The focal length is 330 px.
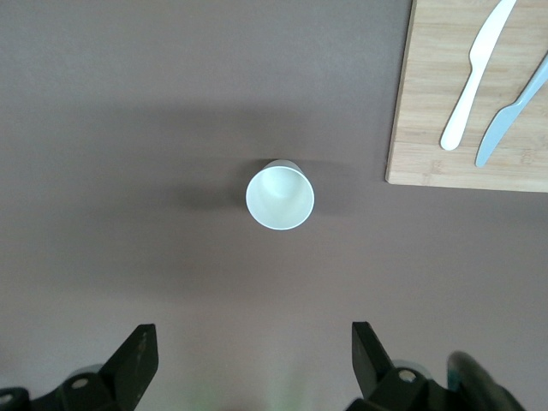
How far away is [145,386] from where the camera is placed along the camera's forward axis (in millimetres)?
135

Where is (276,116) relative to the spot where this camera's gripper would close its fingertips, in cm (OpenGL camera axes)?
(1.1, 17.5, -25.8)

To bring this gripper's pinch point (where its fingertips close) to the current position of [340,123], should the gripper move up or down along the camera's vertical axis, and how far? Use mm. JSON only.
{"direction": "up", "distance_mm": 166}

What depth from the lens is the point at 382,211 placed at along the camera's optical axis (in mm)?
459

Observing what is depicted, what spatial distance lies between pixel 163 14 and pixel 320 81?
20.2 cm

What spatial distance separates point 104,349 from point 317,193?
1.501 ft

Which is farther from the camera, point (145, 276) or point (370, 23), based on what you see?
point (145, 276)

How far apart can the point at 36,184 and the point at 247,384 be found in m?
0.47

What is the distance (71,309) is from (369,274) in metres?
0.48

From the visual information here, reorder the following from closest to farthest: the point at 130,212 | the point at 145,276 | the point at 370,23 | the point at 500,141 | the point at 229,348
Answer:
1. the point at 370,23
2. the point at 500,141
3. the point at 130,212
4. the point at 145,276
5. the point at 229,348

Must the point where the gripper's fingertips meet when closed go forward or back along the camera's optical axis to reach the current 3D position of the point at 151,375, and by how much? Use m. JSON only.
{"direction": "back", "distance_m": 0.022}

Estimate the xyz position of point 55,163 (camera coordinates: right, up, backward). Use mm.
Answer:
(-307, 61, -456)

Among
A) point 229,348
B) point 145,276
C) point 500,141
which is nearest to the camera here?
point 500,141

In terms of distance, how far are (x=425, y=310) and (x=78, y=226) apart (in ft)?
1.78

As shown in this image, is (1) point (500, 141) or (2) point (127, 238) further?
(2) point (127, 238)

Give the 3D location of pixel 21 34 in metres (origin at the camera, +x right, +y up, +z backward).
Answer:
(-0.310, 0.210, -0.401)

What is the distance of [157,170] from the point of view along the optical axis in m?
0.45

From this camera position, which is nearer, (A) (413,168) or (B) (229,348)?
(A) (413,168)

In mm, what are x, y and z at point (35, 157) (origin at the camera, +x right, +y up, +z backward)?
(-333, 69, -455)

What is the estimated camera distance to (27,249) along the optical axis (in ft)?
1.66

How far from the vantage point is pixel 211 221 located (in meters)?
0.48

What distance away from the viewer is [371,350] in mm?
121

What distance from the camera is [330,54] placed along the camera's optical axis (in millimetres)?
394

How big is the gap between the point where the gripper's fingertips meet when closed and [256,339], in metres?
0.41

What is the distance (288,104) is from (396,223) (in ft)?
0.72

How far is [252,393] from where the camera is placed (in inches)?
23.23

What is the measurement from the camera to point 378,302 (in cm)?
51.1
